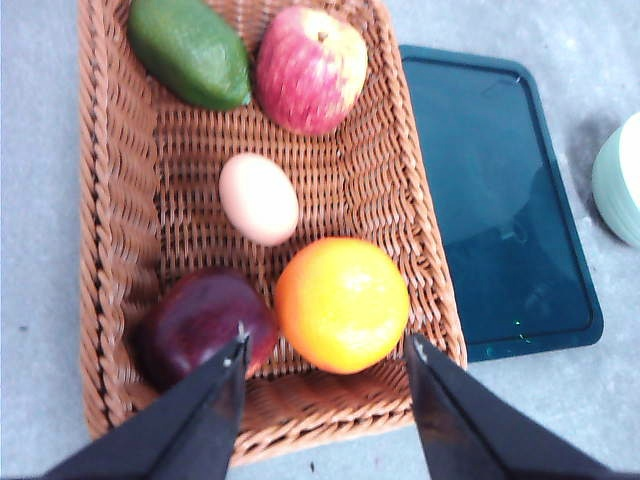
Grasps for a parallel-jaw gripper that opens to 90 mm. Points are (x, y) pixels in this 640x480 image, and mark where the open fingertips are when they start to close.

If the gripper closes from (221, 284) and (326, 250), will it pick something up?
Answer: No

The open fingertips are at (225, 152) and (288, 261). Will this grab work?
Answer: Yes

